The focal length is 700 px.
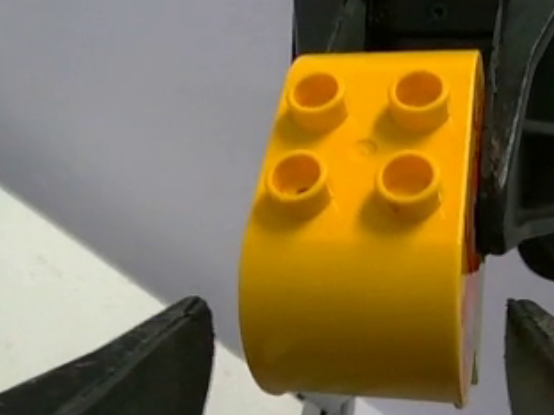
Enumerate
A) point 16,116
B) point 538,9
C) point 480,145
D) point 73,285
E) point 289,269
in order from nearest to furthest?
point 289,269, point 480,145, point 538,9, point 73,285, point 16,116

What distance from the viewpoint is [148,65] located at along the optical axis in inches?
26.27

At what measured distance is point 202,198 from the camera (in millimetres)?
696

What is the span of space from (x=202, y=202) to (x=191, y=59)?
135mm

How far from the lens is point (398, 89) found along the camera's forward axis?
109 millimetres

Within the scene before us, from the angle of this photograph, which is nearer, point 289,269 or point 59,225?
point 289,269

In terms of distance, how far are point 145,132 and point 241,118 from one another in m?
0.093

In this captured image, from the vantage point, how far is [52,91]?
68.9 cm

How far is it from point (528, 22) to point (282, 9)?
0.506 metres

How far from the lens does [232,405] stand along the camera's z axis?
0.610 m

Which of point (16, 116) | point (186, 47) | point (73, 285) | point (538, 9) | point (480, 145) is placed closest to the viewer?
point (480, 145)

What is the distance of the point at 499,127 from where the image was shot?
12.7 cm

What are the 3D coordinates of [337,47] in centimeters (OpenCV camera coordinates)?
(1.4, -3.5, 15.5)

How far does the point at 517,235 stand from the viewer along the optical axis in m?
0.138

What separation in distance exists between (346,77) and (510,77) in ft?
0.132

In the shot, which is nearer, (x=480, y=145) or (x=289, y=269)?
(x=289, y=269)

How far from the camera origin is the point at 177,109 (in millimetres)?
675

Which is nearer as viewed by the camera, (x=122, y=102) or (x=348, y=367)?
(x=348, y=367)

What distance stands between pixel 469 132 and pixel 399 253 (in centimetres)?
2.3

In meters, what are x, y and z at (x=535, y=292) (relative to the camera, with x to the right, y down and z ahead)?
(0.259, 0.086, 0.671)

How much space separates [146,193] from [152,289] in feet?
0.324

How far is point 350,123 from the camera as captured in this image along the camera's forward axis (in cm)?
11.0

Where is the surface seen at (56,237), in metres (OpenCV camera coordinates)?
(-0.192, 0.027, 0.651)
